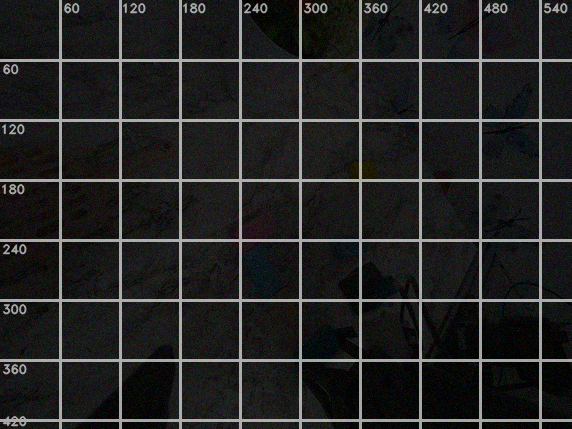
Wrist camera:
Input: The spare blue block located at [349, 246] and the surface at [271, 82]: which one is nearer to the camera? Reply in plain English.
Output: In the comparison between the spare blue block located at [349, 246] and the surface at [271, 82], the closer to the camera is the surface at [271, 82].
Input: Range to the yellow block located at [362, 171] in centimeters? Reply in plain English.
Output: Looking through the camera, the yellow block located at [362, 171] is about 45.6 centimeters away.
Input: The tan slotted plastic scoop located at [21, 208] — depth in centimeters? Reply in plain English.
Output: The tan slotted plastic scoop located at [21, 208] lies at roughly 18.3 centimeters from the camera.
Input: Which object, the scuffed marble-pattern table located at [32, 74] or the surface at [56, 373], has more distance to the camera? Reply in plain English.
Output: Of the scuffed marble-pattern table located at [32, 74] and the surface at [56, 373], the more distant from the viewpoint is the scuffed marble-pattern table located at [32, 74].
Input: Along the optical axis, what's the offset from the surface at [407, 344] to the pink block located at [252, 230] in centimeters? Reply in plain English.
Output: The camera's distance to the pink block located at [252, 230] is greater than its distance to the surface at [407, 344] by 7.4 centimeters.
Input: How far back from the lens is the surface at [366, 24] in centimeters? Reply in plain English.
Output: The surface at [366, 24] is at a depth of 30.5 centimeters.
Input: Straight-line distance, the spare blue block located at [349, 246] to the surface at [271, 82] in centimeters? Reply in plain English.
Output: The segment joining the spare blue block located at [349, 246] and the surface at [271, 82] has a length of 24.6 centimeters.
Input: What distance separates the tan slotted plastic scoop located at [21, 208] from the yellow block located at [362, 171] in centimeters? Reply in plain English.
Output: The tan slotted plastic scoop located at [21, 208] and the yellow block located at [362, 171] are 45.6 centimeters apart.
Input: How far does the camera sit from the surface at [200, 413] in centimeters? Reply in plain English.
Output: The distance between the lens and the surface at [200, 413] is 22.5 centimeters.
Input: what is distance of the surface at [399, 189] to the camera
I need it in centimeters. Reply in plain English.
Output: The z-distance from the camera to the surface at [399, 189] is 52.7 centimeters.
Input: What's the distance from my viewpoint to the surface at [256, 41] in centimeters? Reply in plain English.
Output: The distance from the camera to the surface at [256, 41] comes out to 27.6 centimeters.
